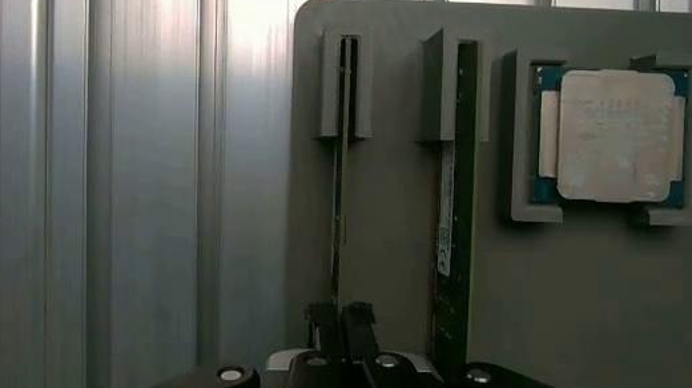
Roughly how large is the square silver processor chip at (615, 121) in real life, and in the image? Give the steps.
Physical span ~ 4.3 cm
Endpoints: (615, 71), (615, 202)
Span in pixels = 202 - 71 = 131 px
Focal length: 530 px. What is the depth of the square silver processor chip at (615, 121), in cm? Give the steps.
Distance = focal length * physical span / span in pixels = 530 * 4.3 / 131 = 17.4 cm
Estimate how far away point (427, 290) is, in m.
0.182
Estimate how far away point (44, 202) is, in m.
0.186
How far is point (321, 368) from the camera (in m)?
0.105
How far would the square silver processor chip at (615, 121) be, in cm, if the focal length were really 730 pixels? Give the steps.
Distance = focal length * physical span / span in pixels = 730 * 4.3 / 131 = 24.0 cm
